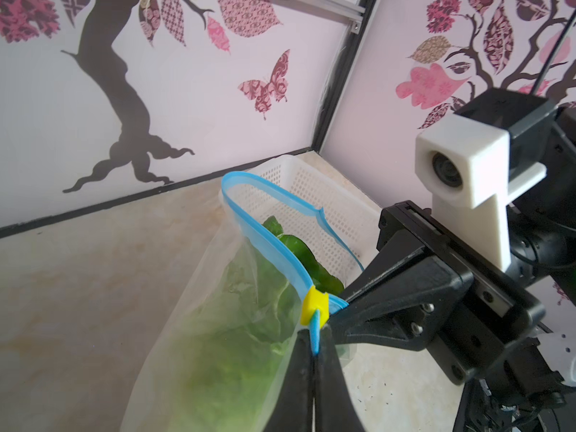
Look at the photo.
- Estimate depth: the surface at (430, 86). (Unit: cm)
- 61.8 centimetres.
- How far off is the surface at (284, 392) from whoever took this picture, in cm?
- 6.6 centimetres.
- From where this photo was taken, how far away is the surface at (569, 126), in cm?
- 12.7 centimetres.
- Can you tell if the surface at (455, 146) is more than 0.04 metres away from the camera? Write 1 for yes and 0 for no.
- 1
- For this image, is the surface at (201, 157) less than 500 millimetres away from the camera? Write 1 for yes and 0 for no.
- 0
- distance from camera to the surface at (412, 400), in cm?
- 41.2 centimetres.
